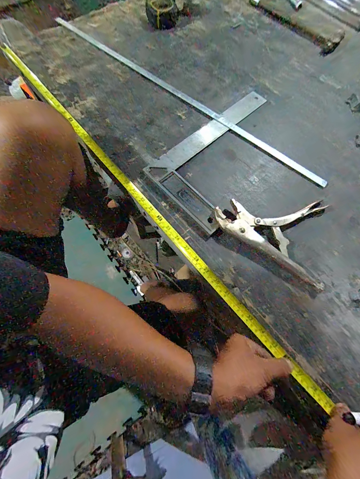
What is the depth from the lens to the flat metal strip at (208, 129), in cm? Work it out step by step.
Edges: (159, 168), (261, 96)
Real size across the view ≈ 26.8 cm
Size in the image = √((261 - 159)² + (168 - 96)²) = 125 px
Focal length ≈ 210 px
Distance = focal length × real size / size in the image = 210 × 26.8 / 125 = 45.0 cm
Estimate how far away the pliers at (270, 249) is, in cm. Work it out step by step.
Edges: (215, 208), (327, 208)
Real size across the view ≈ 20.0 cm
Size in the image = 327 - 215 = 112 px
Distance = focal length × real size / size in the image = 210 × 20.0 / 112 = 37.5 cm
